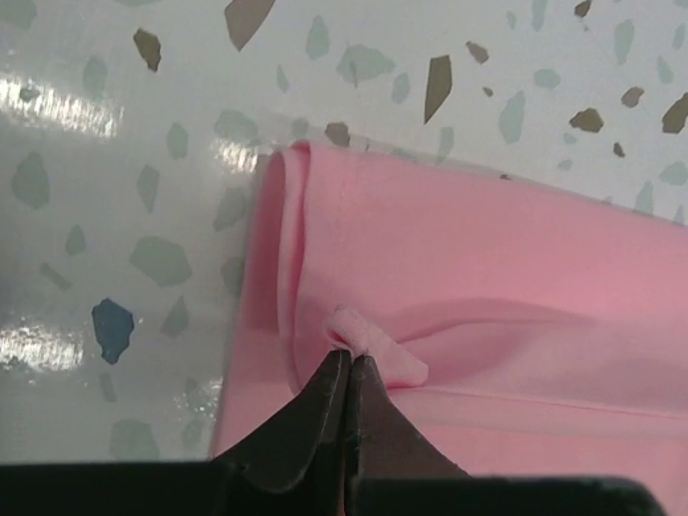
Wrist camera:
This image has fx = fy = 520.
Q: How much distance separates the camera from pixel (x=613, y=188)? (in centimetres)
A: 23.9 centimeters
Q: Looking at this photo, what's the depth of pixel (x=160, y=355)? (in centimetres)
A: 18.2 centimeters
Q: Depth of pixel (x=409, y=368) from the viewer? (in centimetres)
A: 19.7 centimeters
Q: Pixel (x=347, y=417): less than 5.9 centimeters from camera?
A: no
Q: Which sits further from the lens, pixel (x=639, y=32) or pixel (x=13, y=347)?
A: pixel (x=639, y=32)
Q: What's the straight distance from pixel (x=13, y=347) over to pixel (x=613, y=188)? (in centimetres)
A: 25.2 centimeters
